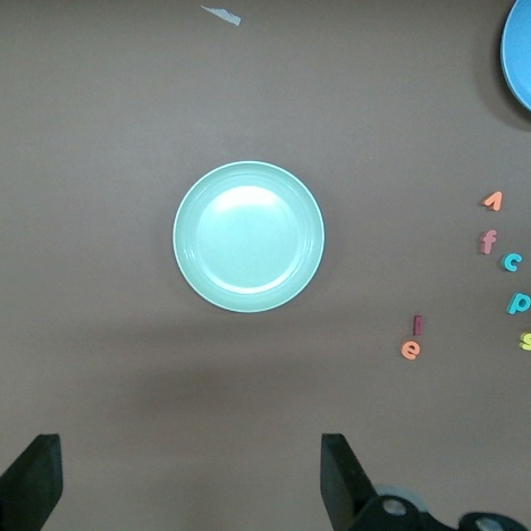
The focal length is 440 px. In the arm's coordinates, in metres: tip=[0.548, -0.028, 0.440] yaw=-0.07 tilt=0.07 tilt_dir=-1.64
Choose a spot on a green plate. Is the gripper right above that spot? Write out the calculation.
Green plate: pixel (250, 237)
Where the gripper would land: (212, 274)
Gap right in the image ≈ 0.052 m
Gap up in the image ≈ 0.048 m
Image right, in the arm's axes = (cos(yaw), sin(yaw)) = (cos(-0.07), sin(-0.07)) = (0.998, -0.070)
Image up, in the arm's axes = (-sin(yaw), cos(yaw)) = (0.070, 0.998)
Move = gap right * image right + gap up * image up = 0.052 * (0.998, -0.070) + 0.048 * (0.070, 0.998) = (0.055, 0.044) m
Target = tip + move = (0.548, -0.028) + (0.055, 0.044) = (0.603, 0.016) m
Distance to move = sqrt(0.055^2 + 0.044^2) = 0.070 m
Lined up (within 0.02 m)? 0.070 >= 0.02, so no
